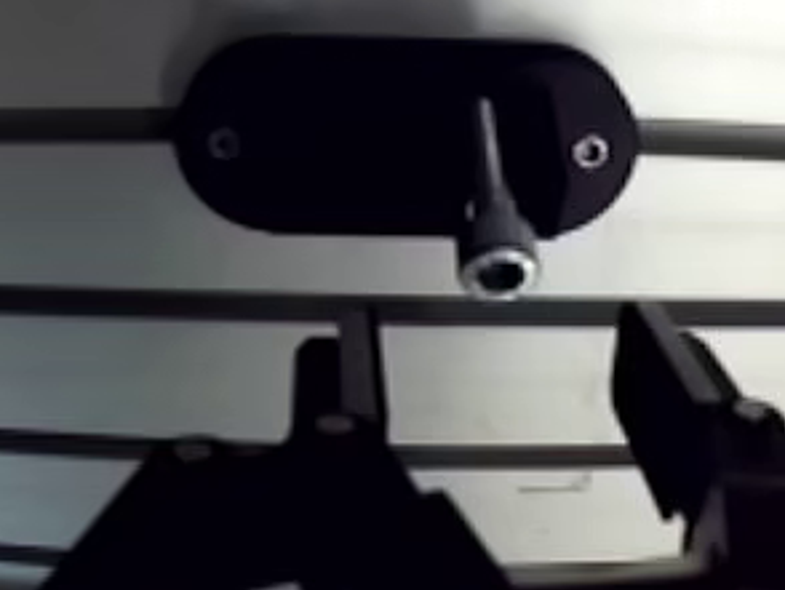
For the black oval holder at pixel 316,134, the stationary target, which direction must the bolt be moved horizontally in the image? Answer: left
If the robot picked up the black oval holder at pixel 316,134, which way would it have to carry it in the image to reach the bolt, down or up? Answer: down
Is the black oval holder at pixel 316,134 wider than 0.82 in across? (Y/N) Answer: Y
